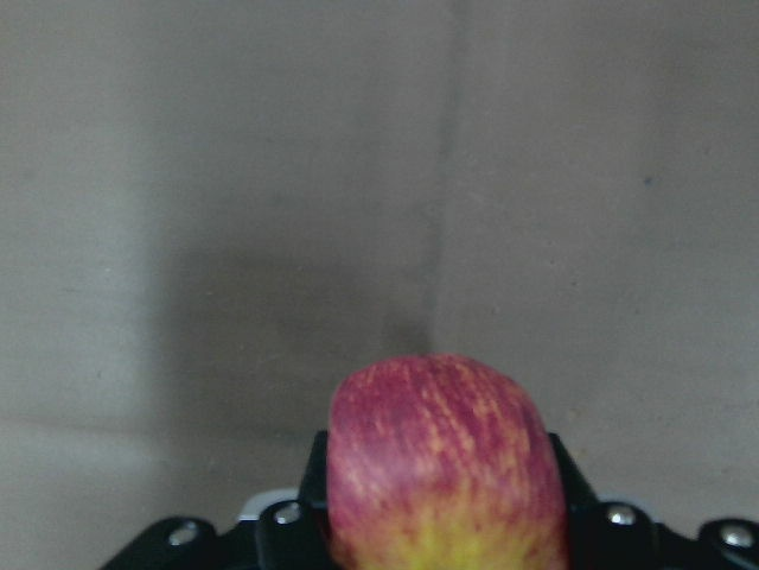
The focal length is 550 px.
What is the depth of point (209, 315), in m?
0.189
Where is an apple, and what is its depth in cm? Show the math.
Position in the image: (444, 481)
Opposite edges: (327, 461), (555, 461)
Size in the image = 555 - 327 = 228 px
True size ≈ 4.9 cm
Depth = focal length * true size / size in the image = 550 * 4.9 / 228 = 11.8 cm
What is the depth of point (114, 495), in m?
0.206
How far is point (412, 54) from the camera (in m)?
0.167
